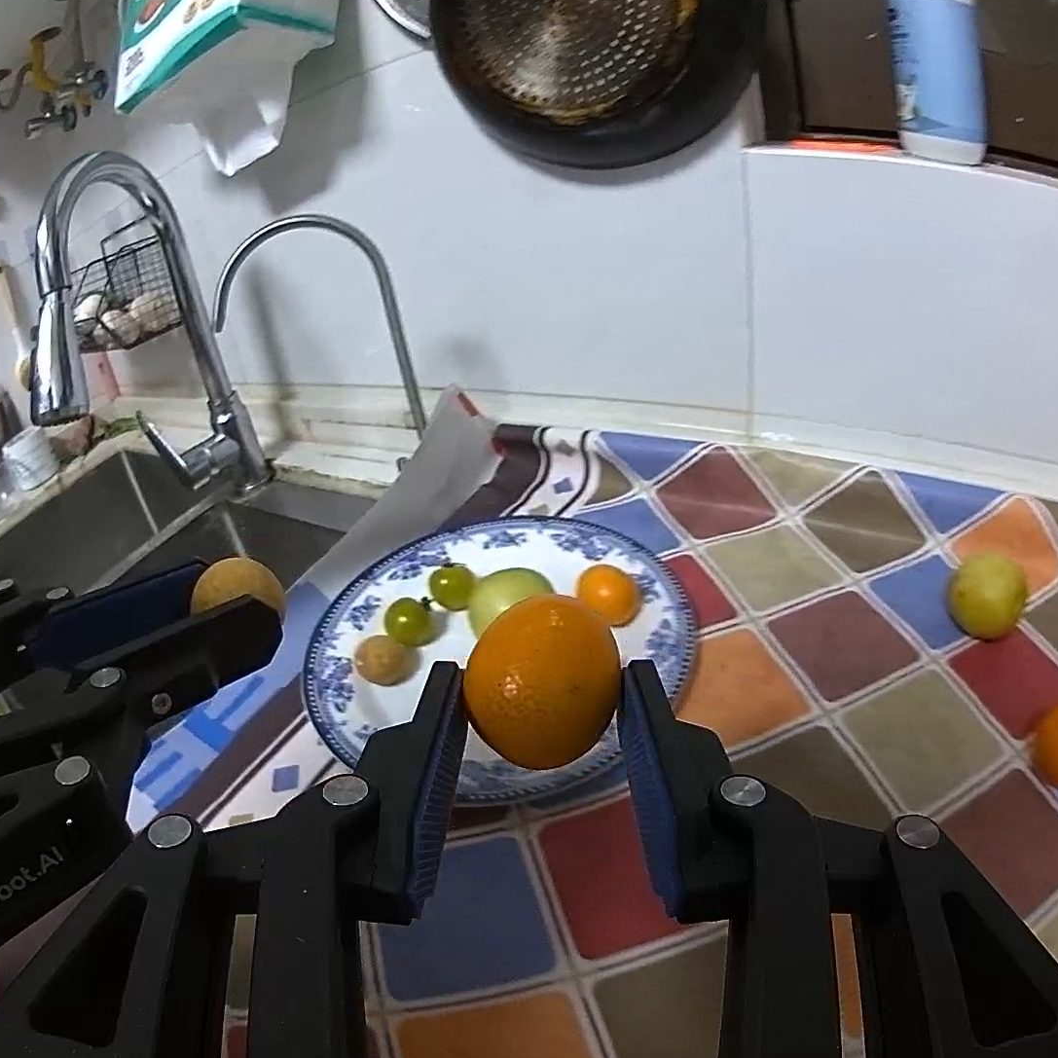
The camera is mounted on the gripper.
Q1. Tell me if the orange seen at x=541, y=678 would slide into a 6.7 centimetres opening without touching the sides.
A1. yes

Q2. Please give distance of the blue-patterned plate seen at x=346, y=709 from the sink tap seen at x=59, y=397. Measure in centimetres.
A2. approximately 28.0 centimetres

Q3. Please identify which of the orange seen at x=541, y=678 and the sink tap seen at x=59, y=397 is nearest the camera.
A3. the orange

